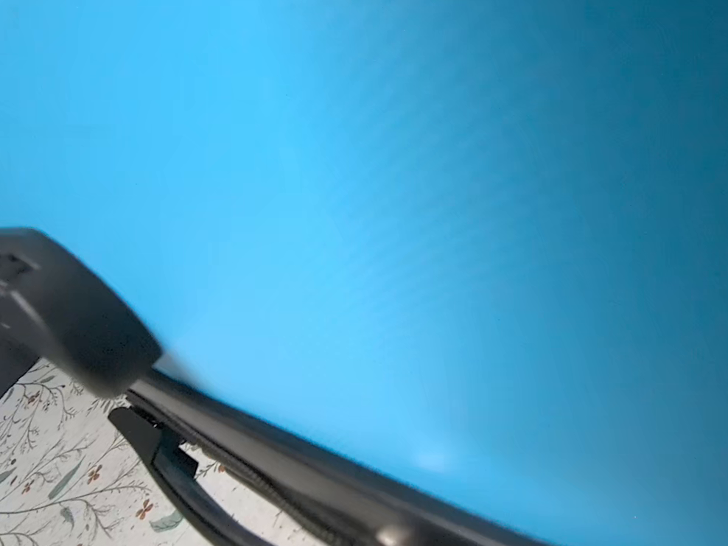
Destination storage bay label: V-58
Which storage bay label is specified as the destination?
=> Bay V-58
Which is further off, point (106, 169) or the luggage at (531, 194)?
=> point (106, 169)
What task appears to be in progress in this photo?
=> The camera is held close to a large item with a smooth shell and a dark edge, but the exact task cannot be determined.
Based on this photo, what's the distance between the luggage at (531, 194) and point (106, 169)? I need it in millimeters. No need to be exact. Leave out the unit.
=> 51
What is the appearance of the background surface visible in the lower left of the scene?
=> It is a pale surface decorated with a pattern of flowers, leaves and thin branches.
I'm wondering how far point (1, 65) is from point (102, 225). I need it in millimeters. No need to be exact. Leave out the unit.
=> 22
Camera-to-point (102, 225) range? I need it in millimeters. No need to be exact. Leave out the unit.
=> 70
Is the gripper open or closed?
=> The photo does not show the gripper clearly enough to determine whether it is open or closed.
